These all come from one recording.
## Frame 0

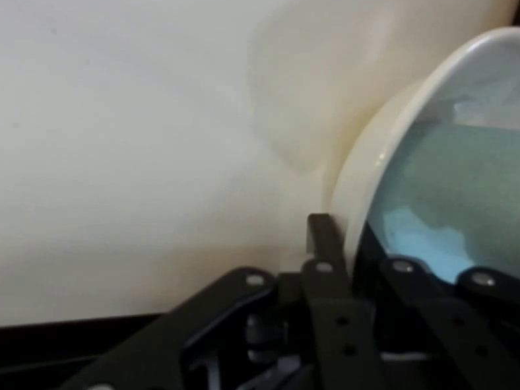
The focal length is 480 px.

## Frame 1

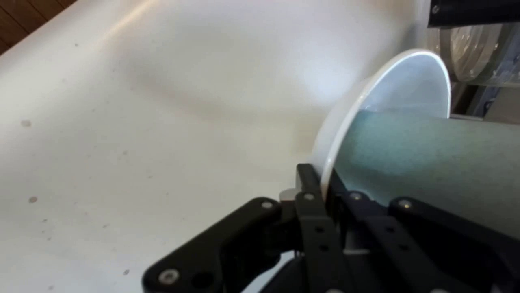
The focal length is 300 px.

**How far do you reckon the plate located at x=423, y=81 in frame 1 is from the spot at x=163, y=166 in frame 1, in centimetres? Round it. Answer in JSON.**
{"value_cm": 16}

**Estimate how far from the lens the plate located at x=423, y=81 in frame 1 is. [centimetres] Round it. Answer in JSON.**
{"value_cm": 18}

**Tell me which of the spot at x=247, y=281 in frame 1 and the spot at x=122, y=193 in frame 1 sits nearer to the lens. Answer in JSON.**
{"value": "spot at x=247, y=281 in frame 1"}

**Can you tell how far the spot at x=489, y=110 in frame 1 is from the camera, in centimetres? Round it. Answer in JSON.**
{"value_cm": 32}

